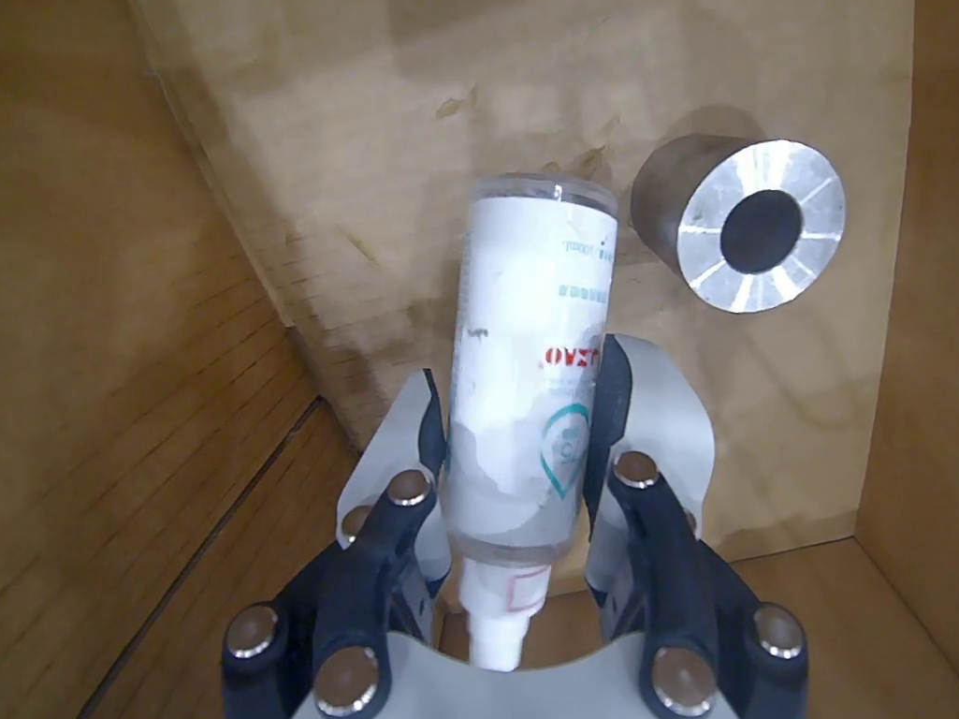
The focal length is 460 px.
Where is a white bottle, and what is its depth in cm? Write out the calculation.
Position in the image: (540, 240)
Endpoints: (450, 413), (588, 430)
Apparent span = sqrt((588 - 450)**2 + (430 - 413)**2) = 139 px
True span ~ 3.2 cm
Depth = focal length * true span / apparent span = 460 * 3.2 / 139 = 10.6 cm
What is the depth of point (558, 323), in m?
0.114
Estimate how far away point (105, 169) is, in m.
0.125
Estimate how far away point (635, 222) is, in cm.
16.5
